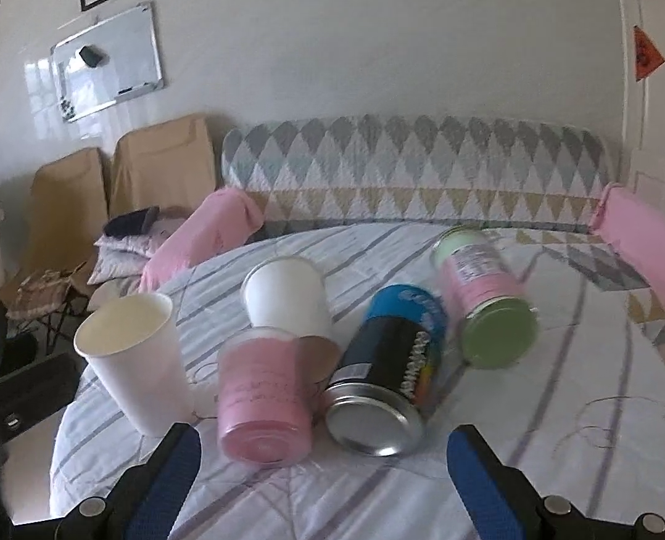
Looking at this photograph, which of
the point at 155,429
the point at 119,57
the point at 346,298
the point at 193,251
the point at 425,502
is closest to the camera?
the point at 425,502

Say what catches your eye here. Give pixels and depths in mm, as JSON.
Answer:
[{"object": "blue-and-black can", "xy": [391, 378], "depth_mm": 196}, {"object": "pink-and-green can", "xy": [487, 304], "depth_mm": 249}, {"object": "white paper cup", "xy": [132, 356], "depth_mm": 197}, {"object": "pink cup", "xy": [264, 405], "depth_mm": 193}]

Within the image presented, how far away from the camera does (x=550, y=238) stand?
1277 millimetres

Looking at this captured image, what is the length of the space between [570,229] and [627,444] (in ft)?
4.64

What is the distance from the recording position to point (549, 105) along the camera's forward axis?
53.47 inches

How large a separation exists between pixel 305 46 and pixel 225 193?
0.67 m

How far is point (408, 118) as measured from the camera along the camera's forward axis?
1.38 m

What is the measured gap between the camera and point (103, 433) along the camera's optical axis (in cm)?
23.5

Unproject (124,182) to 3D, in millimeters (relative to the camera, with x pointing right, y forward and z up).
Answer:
(-909, 1483, 420)

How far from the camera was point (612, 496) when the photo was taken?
0.15 metres

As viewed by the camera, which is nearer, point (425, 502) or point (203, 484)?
point (425, 502)

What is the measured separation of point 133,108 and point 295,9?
806 mm

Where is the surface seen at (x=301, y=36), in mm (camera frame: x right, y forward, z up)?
(-113, 1302, 939)

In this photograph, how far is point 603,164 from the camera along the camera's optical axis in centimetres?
126.9

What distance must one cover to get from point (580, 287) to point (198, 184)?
1419mm

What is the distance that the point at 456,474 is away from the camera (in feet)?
0.31

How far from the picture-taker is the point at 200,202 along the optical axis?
1484mm

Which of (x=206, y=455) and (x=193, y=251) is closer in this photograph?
(x=206, y=455)
